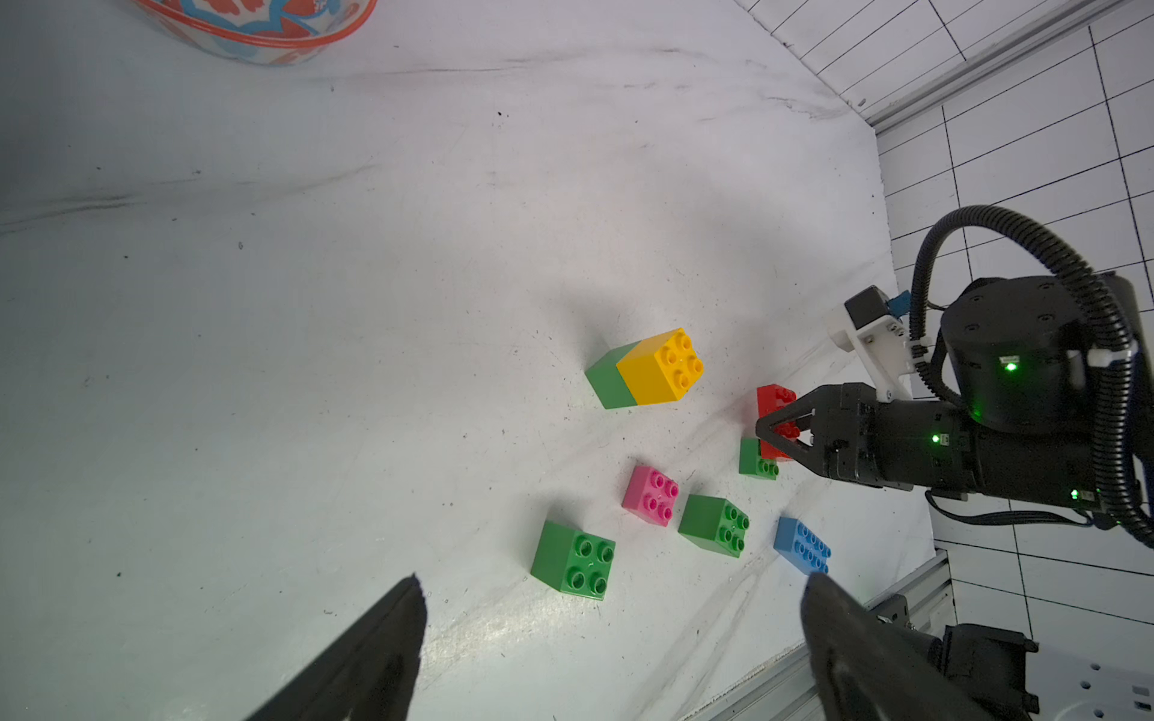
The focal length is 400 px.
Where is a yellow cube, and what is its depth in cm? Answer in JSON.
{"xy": [659, 369], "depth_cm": 23.9}
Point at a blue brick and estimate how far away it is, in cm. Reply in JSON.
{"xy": [799, 544], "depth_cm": 39.1}
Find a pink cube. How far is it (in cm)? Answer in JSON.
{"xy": [651, 497], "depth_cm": 29.3}
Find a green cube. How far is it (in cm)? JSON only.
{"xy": [574, 557], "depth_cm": 23.0}
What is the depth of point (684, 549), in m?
0.333
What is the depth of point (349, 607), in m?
0.198
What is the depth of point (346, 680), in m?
0.073
